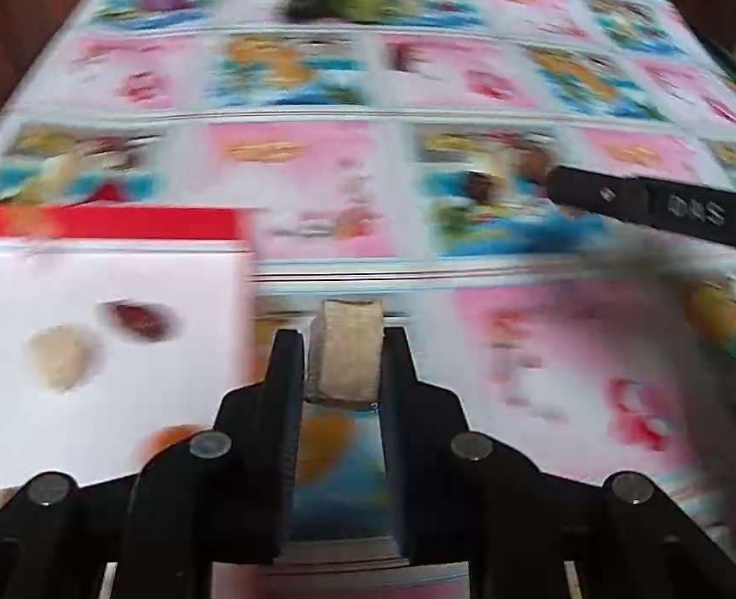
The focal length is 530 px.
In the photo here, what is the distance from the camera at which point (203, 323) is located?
0.782ft

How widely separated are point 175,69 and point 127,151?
0.114 m

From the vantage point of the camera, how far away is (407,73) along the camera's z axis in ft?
1.347

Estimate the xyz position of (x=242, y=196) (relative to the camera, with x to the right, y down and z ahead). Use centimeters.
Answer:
(-7.5, -6.1, 30.7)

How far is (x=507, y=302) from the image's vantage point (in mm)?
278

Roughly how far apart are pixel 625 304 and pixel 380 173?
174 millimetres

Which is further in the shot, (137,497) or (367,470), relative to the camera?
(367,470)

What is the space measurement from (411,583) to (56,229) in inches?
9.31

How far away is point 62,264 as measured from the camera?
0.245 meters

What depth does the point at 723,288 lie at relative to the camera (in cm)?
29.9

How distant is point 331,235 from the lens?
296mm

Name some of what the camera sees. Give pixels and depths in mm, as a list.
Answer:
- tablecloth (531,335): 267 mm
- pale tan chunk (348,350): 108 mm

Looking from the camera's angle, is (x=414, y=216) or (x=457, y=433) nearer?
(x=457, y=433)

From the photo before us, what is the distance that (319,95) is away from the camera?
0.378 metres

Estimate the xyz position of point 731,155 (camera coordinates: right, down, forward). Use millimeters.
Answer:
(347, -118, 400)

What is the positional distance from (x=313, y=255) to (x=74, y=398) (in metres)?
0.146

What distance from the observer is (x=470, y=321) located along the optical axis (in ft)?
0.882

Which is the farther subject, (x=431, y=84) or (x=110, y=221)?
(x=431, y=84)
